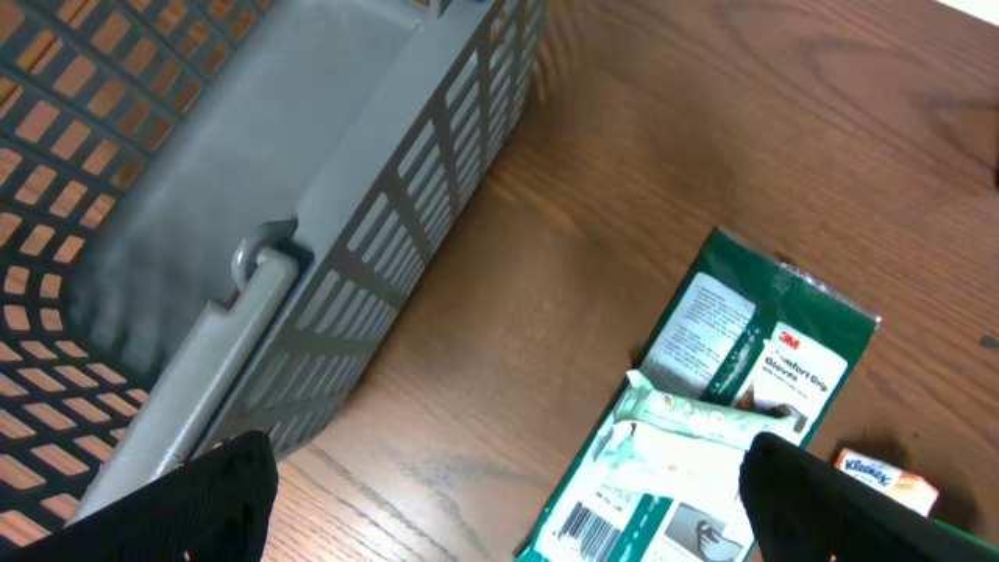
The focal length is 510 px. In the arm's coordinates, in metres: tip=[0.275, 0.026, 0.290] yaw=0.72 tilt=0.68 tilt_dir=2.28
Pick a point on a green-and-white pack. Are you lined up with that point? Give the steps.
Green-and-white pack: at (760, 336)
Where the gripper would land, going straight down: (500, 411)
Offset right in the picture ≈ 0.197 m
Offset up in the picture ≈ 0.056 m
Picture right, in the arm's axes = (cos(yaw), sin(yaw)) = (cos(0.72), sin(0.72)) = (0.752, 0.659)
Picture up, in the arm's axes = (-sin(yaw), cos(yaw)) = (-0.659, 0.752)
Move = offset right * picture right + offset up * picture up = 0.197 * (0.752, 0.659) + 0.056 * (-0.659, 0.752) = (0.111, 0.172) m
Target = tip + move = (0.275, 0.026) + (0.111, 0.172) = (0.386, 0.198) m
Distance to move = sqrt(0.111^2 + 0.172^2) = 0.205 m
Lined up (within 0.02 m)? 0.205 >= 0.02, so no
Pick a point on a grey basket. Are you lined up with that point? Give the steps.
Grey basket: at (206, 286)
Where the gripper would land, going straight down: (500, 411)
Offset right in the picture ≈ -0.227 m
Offset up in the picture ≈ 0.093 m
Picture right, in the arm's axes = (cos(yaw), sin(yaw)) = (cos(0.72), sin(0.72)) = (0.752, 0.659)
Picture up, in the arm's axes = (-sin(yaw), cos(yaw)) = (-0.659, 0.752)
Move = offset right * picture right + offset up * picture up = -0.227 * (0.752, 0.659) + 0.093 * (-0.659, 0.752) = (-0.232, -0.080) m
Target = tip + move = (0.275, 0.026) + (-0.232, -0.080) = (0.043, -0.054) m
Distance to move = sqrt((-0.232)^2 + (-0.080)^2) = 0.245 m
Lined up (within 0.02 m)? 0.245 >= 0.02, so no
